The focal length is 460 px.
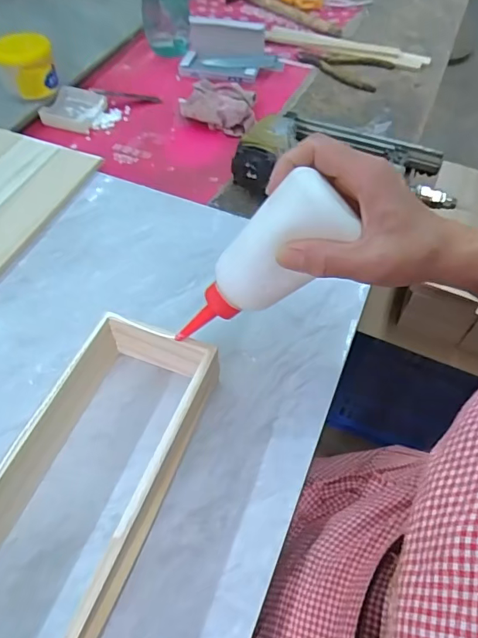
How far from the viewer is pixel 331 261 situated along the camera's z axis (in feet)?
0.932

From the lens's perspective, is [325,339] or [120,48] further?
[120,48]

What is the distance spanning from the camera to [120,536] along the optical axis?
0.918ft

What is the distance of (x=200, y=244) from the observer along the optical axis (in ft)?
1.633

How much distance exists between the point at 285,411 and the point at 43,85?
1.884 ft

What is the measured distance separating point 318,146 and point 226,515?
10.54 inches

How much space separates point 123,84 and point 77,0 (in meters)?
0.248

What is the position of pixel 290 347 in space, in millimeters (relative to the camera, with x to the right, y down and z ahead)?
(48, 26, 426)

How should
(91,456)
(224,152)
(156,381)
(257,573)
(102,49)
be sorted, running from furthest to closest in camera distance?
(102,49), (224,152), (156,381), (91,456), (257,573)

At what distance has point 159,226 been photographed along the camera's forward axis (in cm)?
51.2

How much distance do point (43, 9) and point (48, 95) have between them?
277 mm

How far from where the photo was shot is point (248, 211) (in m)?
0.561

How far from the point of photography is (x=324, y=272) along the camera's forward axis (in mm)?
287

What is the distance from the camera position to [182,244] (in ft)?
1.639

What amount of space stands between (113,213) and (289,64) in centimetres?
45.8

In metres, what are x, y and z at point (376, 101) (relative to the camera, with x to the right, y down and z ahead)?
(0.209, -0.330, 0.695)

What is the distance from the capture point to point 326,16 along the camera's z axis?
0.858m

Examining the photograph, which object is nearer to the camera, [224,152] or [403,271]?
[403,271]

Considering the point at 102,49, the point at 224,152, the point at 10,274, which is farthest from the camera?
the point at 102,49

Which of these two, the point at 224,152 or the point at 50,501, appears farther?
the point at 224,152

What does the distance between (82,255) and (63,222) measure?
0.058 meters

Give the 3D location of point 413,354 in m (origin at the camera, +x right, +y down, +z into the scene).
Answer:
(0.296, 0.060, 0.773)

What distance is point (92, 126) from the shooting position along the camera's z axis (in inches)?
25.78
